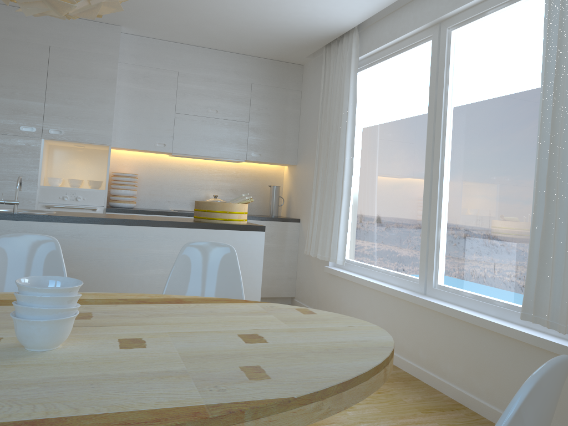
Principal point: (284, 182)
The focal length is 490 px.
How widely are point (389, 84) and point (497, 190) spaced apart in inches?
59.7

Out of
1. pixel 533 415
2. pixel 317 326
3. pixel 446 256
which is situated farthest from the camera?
pixel 446 256

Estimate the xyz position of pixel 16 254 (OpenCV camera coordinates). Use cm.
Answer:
(-117, 32, 216)

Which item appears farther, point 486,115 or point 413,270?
point 413,270

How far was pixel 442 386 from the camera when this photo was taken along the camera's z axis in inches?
121

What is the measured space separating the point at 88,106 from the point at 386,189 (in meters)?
2.84

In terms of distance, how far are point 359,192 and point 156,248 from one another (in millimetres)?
2017

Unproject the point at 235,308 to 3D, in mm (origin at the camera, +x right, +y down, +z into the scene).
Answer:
(-174, 451, 1757)

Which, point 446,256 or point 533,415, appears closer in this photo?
point 533,415

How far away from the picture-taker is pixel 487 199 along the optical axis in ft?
9.74

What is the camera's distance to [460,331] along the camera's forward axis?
9.74ft

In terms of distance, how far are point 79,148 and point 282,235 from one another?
231cm

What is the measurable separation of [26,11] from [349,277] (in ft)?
11.0

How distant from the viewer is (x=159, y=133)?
5032mm

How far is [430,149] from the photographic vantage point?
346cm

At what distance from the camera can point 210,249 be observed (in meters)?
2.40

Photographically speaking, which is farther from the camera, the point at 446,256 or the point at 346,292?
the point at 346,292

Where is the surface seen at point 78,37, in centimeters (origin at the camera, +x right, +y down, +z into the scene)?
(-192, -135, 458)

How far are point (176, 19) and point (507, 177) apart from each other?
312 centimetres

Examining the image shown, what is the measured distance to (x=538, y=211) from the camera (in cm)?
242

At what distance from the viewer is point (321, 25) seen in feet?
14.3

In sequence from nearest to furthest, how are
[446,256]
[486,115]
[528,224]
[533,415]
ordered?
1. [533,415]
2. [528,224]
3. [486,115]
4. [446,256]

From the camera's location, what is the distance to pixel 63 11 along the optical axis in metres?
1.34
